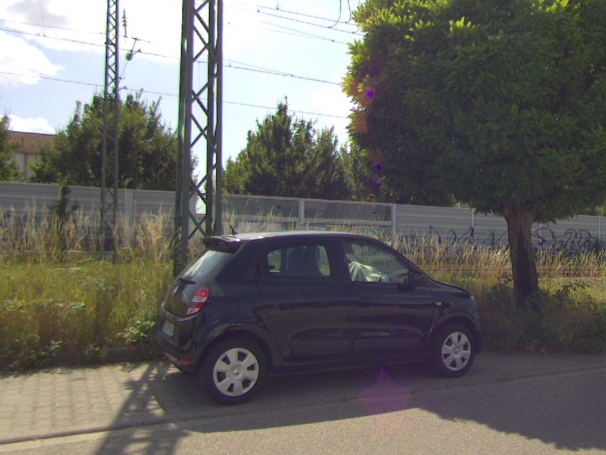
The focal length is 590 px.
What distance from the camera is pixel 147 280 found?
8458 mm

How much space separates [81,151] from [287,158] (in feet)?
31.2

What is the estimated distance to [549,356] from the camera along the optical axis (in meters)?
7.51

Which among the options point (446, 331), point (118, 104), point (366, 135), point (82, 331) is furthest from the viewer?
point (118, 104)

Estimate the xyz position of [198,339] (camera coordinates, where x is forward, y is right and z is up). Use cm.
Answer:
(523, -88, -93)

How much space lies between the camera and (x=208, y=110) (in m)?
9.97

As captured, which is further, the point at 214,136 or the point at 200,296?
the point at 214,136

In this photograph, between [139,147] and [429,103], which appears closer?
[429,103]

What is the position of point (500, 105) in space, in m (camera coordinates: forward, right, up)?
(7.31, 2.54, 1.51)

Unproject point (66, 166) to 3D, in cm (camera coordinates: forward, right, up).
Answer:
(2735, -1014, 251)

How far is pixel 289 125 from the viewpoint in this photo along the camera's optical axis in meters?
31.8

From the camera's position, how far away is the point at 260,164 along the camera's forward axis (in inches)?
1160

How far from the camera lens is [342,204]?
105ft

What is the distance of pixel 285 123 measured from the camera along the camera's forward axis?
104 ft

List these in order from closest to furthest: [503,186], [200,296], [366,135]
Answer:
[200,296], [503,186], [366,135]

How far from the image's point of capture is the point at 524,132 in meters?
7.03

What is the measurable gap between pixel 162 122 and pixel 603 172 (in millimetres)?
25995

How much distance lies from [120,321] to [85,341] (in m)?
0.46

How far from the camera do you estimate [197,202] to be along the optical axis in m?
9.84

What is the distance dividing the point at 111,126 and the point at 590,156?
67.5 ft

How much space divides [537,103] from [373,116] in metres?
2.24

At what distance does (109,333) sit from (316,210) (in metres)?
23.3

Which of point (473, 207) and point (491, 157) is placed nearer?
point (491, 157)
